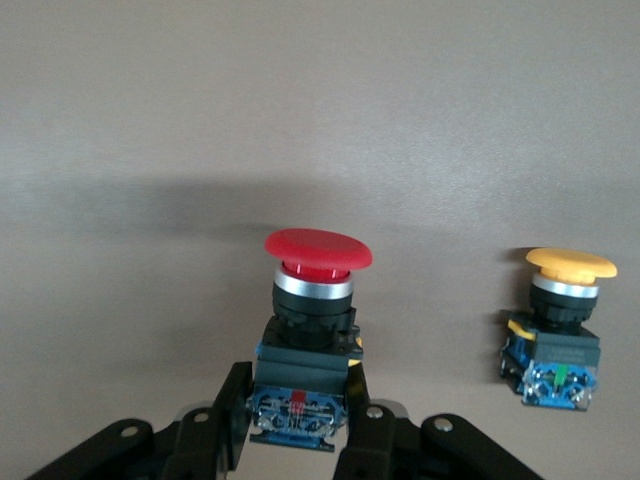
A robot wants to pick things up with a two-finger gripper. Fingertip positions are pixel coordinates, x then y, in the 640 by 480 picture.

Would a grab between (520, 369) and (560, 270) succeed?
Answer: No

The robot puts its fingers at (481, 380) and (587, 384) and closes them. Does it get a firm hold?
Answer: Yes

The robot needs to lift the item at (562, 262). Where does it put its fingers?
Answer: [[487, 316], [593, 325]]

